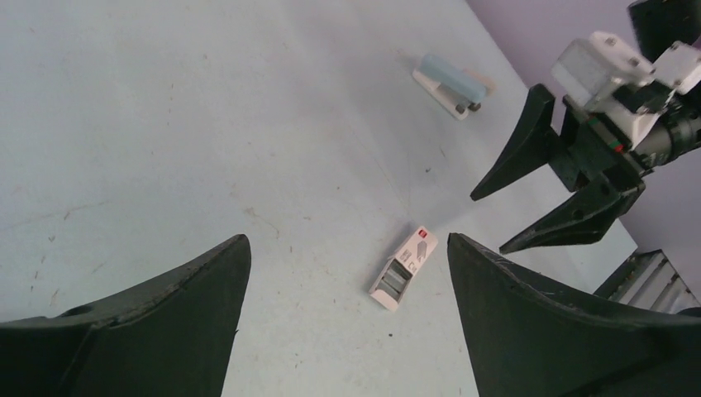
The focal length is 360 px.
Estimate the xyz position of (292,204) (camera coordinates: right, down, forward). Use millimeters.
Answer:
(-60, 5, 355)

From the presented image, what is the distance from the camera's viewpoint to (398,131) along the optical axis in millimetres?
470

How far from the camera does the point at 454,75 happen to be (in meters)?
0.51

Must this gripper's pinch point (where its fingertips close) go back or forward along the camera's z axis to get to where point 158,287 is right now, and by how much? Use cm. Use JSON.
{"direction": "back", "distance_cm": 5.9}

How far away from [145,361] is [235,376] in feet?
0.74

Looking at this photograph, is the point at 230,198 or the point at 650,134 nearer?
the point at 650,134

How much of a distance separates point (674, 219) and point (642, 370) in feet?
2.50

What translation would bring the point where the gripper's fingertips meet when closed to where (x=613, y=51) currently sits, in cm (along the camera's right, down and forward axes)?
(15.3, -10.3, 5.4)

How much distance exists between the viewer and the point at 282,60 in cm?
43.4

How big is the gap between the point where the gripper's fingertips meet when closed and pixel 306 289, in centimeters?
19.0

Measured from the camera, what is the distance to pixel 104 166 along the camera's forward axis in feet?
0.96

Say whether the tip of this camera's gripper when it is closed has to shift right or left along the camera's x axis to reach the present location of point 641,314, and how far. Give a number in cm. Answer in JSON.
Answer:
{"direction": "right", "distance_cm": 5.6}

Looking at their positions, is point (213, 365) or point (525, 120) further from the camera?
point (525, 120)

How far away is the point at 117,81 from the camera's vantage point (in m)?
0.33

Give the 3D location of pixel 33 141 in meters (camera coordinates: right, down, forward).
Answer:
(-0.252, -0.046, 0.279)

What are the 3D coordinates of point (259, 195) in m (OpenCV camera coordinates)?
(-0.089, -0.004, 0.344)

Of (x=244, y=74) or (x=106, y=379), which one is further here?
(x=244, y=74)

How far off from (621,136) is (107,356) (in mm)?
294

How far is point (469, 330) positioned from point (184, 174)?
28.4 cm

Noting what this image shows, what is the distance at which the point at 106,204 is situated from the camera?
282 millimetres

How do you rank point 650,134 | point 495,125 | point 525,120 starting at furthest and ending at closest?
point 495,125 > point 525,120 > point 650,134

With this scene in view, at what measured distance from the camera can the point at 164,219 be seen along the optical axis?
0.30 meters

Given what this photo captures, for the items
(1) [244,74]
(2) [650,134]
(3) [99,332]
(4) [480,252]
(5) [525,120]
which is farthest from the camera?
(1) [244,74]

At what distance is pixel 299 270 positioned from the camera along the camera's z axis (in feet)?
1.08

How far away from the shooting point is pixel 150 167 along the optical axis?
0.31 metres

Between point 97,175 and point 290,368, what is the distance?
0.22m

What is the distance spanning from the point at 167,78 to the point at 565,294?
1.272ft
